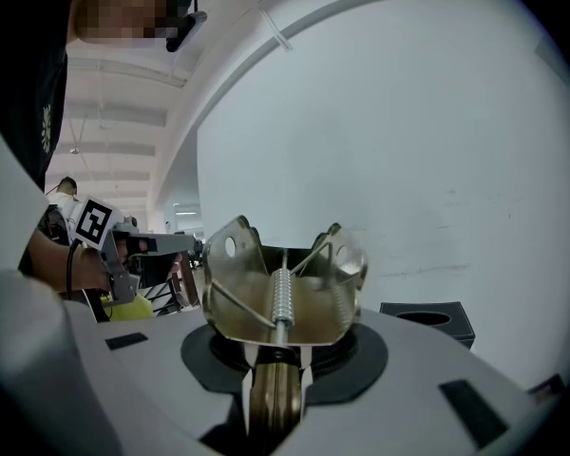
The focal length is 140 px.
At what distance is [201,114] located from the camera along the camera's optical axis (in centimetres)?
93.3

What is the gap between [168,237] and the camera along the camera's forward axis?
0.179 meters

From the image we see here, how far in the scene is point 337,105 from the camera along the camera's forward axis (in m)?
0.390

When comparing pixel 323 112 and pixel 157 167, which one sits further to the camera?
pixel 157 167

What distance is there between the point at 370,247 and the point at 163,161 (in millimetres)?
3189

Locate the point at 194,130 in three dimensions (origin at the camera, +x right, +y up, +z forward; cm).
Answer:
(-88.2, 95.1, 109.5)

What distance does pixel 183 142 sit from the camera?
122.1 centimetres

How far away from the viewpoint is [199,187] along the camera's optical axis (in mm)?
1054

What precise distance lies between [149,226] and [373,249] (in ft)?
24.174

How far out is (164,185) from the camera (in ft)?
6.902

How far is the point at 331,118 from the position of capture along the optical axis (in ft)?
1.354

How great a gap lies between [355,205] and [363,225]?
0.064 meters

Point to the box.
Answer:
[427, 320]

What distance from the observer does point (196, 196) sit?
432.9 centimetres

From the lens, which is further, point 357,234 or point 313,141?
point 313,141

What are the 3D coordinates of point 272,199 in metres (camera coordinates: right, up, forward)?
(-0.055, 0.125, 0.605)

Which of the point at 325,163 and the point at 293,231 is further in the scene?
the point at 293,231

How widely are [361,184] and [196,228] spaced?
18.307 feet
